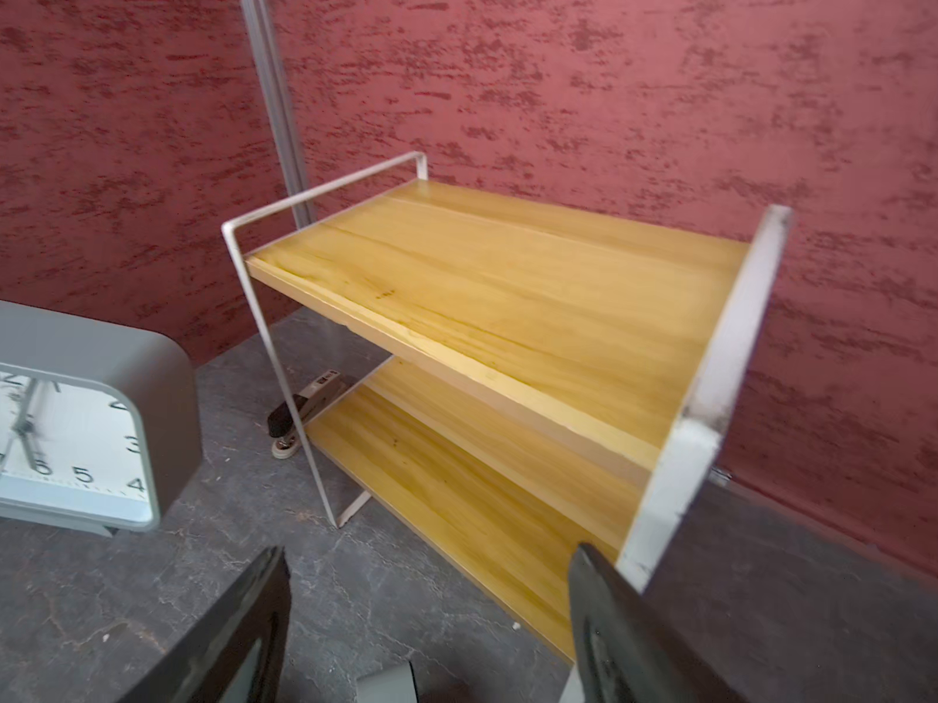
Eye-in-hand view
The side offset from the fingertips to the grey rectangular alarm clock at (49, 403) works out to 19 centimetres left.
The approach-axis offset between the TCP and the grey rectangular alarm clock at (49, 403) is 10 centimetres.
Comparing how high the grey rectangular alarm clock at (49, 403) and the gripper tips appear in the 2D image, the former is higher.
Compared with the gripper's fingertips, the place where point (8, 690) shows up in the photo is lower.
